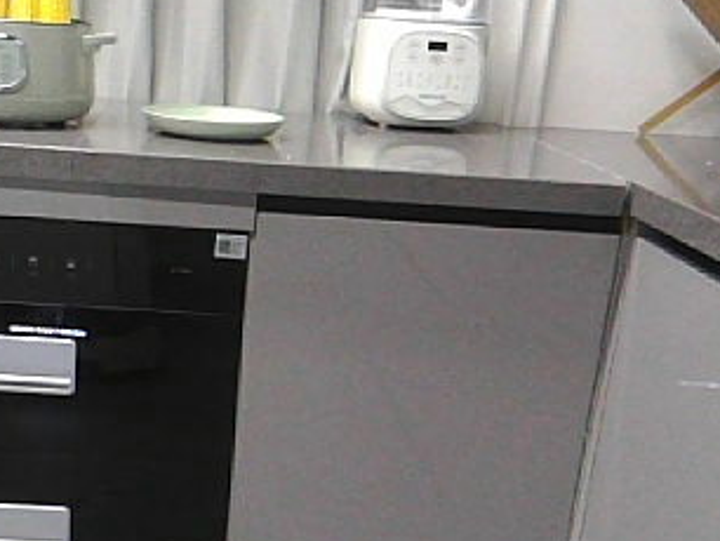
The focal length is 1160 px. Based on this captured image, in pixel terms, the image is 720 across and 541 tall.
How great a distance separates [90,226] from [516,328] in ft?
1.816

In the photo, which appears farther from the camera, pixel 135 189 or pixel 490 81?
pixel 490 81

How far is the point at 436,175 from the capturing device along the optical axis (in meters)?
1.447

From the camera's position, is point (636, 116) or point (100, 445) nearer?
point (100, 445)

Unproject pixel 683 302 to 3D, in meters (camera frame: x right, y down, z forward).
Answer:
(0.351, 0.037, 1.329)

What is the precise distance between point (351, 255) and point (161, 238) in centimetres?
23.8

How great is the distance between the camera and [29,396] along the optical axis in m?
1.464

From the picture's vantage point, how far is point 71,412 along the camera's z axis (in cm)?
147.8

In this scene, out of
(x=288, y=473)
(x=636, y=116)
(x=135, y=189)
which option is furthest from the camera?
(x=636, y=116)

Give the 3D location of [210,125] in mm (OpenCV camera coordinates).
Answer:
(-195, -189, 1529)

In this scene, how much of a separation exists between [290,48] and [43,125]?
0.592 metres

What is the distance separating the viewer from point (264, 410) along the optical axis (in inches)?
59.35

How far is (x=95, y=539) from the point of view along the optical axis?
60.21 inches

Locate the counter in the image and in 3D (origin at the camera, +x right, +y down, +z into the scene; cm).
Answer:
(420, 172), at (7.2, -11.8, 144.7)

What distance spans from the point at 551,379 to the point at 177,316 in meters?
0.491

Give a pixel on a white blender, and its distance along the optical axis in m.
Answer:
(420, 12), 1.869 m

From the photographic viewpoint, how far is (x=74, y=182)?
139.7 cm

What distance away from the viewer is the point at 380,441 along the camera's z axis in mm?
1539

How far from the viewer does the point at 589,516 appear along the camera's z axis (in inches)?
61.26
